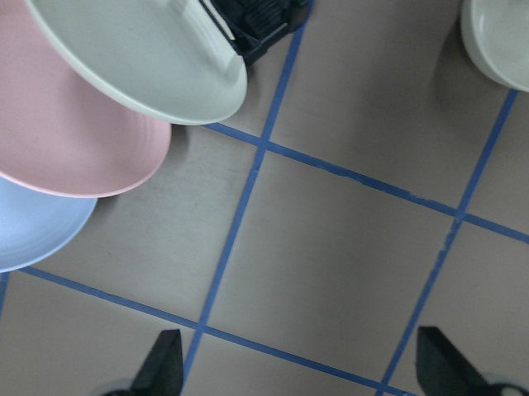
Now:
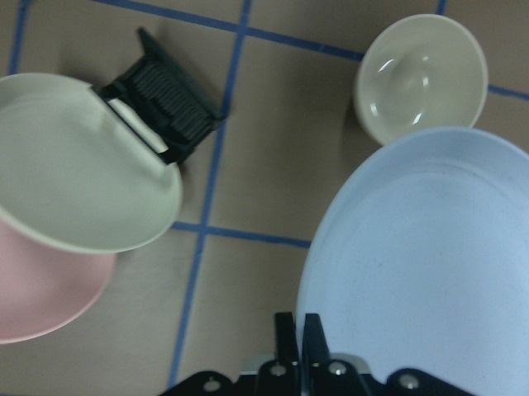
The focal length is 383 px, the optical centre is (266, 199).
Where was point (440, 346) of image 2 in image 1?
out of view
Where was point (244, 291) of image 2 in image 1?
[294, 219]
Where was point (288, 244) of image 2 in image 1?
[351, 176]
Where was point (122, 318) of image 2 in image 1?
[166, 222]
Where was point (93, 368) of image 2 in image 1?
[131, 267]
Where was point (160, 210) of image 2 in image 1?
[222, 103]
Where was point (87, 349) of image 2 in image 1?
[127, 246]
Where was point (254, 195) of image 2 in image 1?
[324, 115]
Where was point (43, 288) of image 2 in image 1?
[92, 161]
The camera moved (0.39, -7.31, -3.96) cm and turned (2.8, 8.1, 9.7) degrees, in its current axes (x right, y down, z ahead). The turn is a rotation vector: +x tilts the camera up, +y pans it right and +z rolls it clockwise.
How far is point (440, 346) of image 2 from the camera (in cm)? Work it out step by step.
Match in image 1: out of view, so can't triangulate
Estimated depth ~ 21.3 cm
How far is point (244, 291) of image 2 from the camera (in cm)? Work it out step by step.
Match in image 1: (294, 219)
Lens distortion: small
Without the rotation = (294, 219) rotated by (-2.8, -8.1, -9.7) degrees = (245, 237)
Shift in y = 237 - 291 = -54 px
Pixels from centre = 237 - 199 = 38 px
Depth = (focal length * move down - pixels from centre * move ahead) / shift = (383 * (-7.31) - 38 * (-3.96)) / (-54) = (-2799.73 - (-150.48)) / (-54) = -2649.25 / (-54) = 49.1 cm
